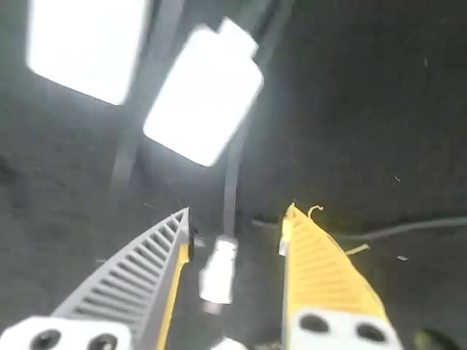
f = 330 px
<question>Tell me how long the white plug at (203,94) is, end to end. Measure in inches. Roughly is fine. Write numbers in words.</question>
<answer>two inches</answer>
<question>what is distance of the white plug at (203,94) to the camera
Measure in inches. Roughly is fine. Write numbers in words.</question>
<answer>five inches</answer>
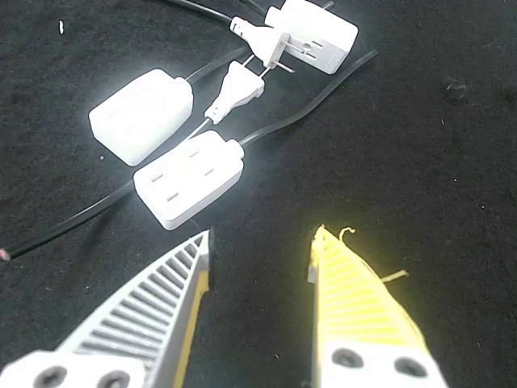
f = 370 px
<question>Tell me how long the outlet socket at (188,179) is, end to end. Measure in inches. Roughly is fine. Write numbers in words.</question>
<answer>two inches</answer>
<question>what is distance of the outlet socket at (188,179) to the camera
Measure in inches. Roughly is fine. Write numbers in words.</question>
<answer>seven inches</answer>
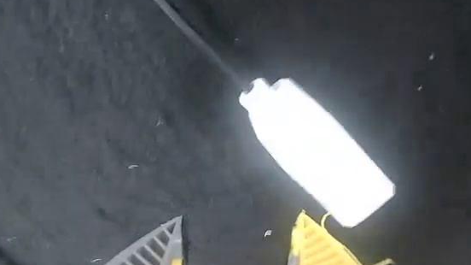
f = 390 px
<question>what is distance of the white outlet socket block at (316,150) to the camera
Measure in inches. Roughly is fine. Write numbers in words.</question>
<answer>six inches</answer>
